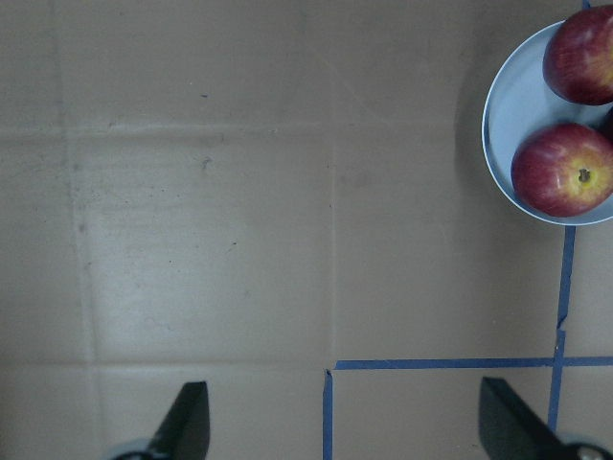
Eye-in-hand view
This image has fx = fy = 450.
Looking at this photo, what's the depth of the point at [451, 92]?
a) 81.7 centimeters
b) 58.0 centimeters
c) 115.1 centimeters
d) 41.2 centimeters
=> d) 41.2 centimeters
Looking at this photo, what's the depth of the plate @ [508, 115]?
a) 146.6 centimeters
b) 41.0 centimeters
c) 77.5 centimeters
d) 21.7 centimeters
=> b) 41.0 centimeters
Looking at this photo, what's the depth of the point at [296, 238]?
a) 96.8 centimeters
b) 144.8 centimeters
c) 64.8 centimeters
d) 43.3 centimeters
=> d) 43.3 centimeters
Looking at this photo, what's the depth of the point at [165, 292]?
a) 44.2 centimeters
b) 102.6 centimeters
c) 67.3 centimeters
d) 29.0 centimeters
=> a) 44.2 centimeters
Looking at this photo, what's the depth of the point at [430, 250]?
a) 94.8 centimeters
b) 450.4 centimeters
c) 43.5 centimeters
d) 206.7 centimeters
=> c) 43.5 centimeters
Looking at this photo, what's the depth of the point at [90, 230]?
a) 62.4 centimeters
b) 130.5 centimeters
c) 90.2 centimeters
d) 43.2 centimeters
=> d) 43.2 centimeters
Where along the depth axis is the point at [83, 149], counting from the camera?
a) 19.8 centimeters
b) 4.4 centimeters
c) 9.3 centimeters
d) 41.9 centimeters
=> d) 41.9 centimeters
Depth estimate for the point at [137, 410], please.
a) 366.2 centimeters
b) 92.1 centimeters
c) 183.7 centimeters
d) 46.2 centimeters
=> d) 46.2 centimeters
